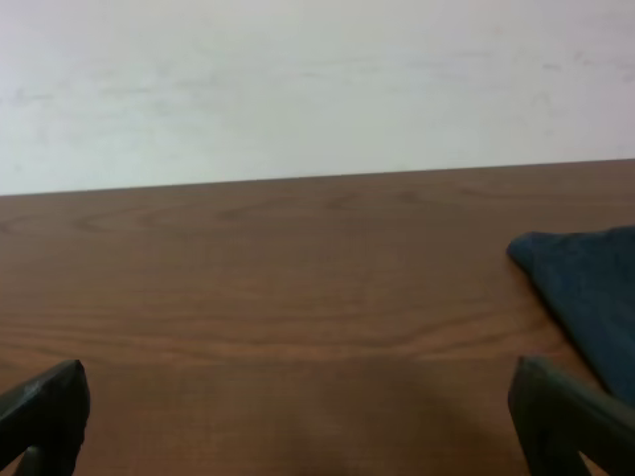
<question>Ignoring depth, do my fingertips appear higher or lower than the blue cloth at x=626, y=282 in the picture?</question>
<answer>Lower.</answer>
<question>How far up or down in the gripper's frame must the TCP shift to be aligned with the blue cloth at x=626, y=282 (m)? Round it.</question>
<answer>0.10 metres down.</answer>
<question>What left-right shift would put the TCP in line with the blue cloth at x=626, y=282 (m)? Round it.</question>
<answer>0.26 metres right.</answer>
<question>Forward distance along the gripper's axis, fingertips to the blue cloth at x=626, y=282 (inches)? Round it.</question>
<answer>8 inches.</answer>
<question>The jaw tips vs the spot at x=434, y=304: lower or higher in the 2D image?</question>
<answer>Lower.</answer>
